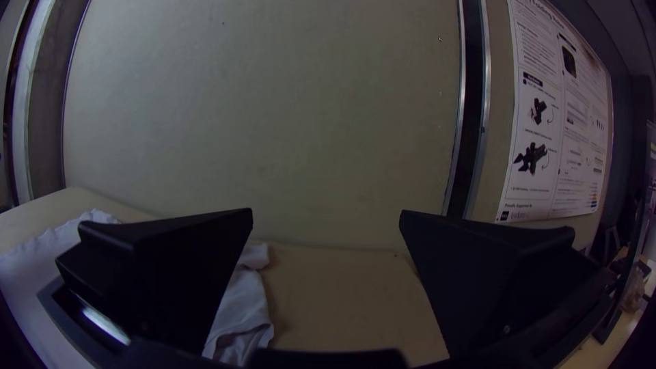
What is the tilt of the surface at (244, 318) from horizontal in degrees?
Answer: 13
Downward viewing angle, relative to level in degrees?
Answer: 14
